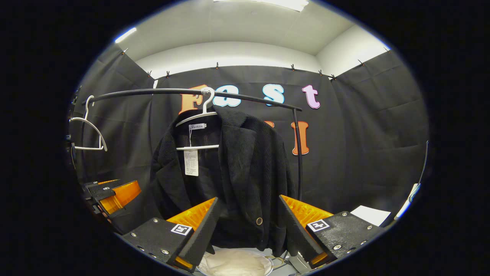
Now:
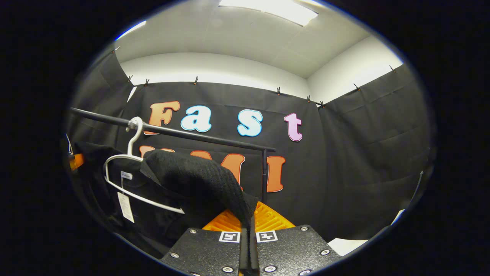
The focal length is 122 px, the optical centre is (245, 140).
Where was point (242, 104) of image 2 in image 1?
[263, 80]
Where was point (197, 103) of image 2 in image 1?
[224, 84]
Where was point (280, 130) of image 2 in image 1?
[300, 100]
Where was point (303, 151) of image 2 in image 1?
[322, 117]
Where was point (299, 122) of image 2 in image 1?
[315, 92]
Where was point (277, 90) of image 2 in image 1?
[291, 67]
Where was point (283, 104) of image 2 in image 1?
[299, 78]
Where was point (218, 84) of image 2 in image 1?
[238, 66]
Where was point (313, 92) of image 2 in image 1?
[323, 67]
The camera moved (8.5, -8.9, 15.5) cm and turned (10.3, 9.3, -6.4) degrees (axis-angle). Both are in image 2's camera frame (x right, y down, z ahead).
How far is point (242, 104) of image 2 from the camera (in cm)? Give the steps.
Match in image 1: (263, 80)
Lens distortion: too large to triangulate
Estimated depth ≈ 97.9 cm
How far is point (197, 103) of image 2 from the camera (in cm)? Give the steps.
Match in image 1: (224, 84)
Lens distortion: too large to triangulate
Estimated depth ≈ 90.7 cm
